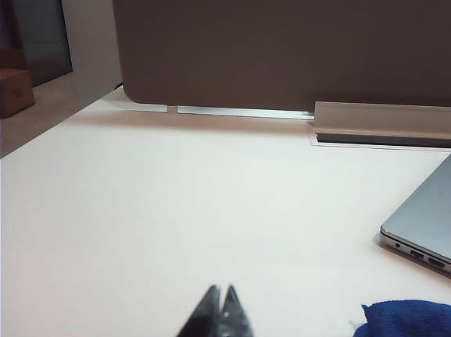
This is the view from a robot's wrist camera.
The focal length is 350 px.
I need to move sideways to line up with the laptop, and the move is 21.9 cm to the right.
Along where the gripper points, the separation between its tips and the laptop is 25.1 cm.
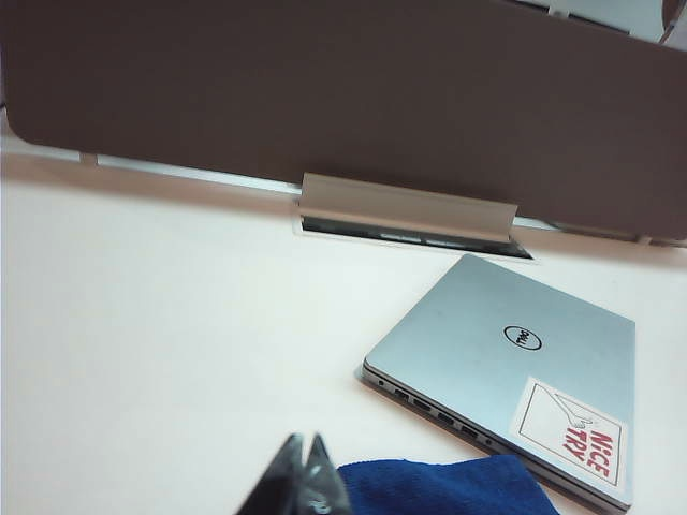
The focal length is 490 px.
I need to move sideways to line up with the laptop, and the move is 16.2 cm to the right.
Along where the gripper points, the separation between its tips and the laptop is 30.8 cm.
